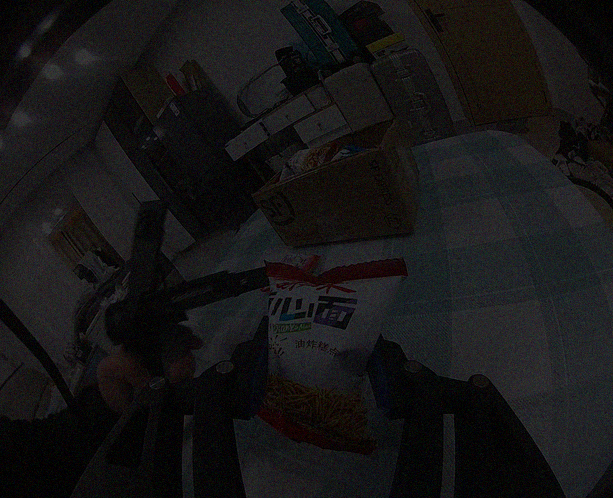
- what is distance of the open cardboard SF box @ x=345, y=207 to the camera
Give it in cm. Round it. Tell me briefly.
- Estimated at 28 cm.
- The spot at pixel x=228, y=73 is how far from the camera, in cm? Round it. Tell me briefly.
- 168 cm or so.
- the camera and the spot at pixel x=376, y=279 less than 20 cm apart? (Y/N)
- Y
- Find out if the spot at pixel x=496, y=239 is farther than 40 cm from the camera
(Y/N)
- N
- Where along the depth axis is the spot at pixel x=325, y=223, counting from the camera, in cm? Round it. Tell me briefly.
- I'd estimate 31 cm.
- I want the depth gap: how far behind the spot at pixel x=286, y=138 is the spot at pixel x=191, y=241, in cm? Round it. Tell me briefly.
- About 129 cm further away.
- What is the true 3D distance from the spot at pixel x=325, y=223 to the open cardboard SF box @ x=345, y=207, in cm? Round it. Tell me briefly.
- It comes to 4 cm.
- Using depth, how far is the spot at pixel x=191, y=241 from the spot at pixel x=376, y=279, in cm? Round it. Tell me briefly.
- roughly 356 cm
